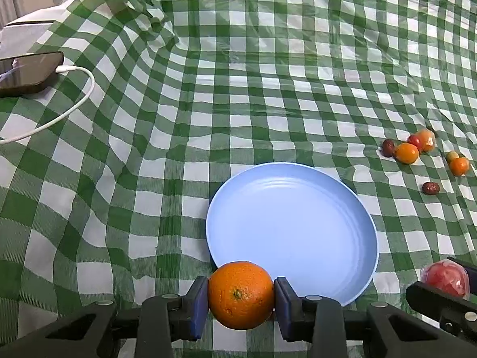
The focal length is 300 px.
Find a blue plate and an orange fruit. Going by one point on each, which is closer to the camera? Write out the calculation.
Blue plate: pixel (288, 219), depth ≈ 35.9 cm
Orange fruit: pixel (239, 291), depth ≈ 13.5 cm
Compare the depths: 13.5 < 35.9
Closer: orange fruit
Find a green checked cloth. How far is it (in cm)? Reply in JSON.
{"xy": [228, 56], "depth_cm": 56.5}
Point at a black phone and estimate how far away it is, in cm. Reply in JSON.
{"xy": [30, 73], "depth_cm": 23.5}
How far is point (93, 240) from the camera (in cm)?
26.6
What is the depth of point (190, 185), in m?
0.375
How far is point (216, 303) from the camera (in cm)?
13.5
